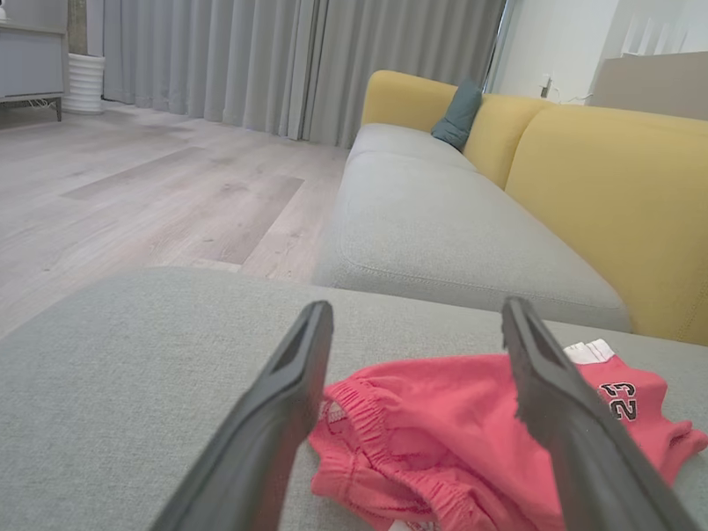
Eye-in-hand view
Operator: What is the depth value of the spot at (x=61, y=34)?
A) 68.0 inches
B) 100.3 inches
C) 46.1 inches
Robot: B)
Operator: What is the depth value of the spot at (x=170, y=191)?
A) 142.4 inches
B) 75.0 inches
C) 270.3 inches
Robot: B)
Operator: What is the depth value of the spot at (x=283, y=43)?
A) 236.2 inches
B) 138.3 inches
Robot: B)
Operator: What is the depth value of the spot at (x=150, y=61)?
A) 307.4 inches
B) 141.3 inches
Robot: B)
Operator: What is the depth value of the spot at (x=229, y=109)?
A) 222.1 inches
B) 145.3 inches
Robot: B)
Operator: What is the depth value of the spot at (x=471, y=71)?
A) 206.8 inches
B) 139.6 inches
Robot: B)
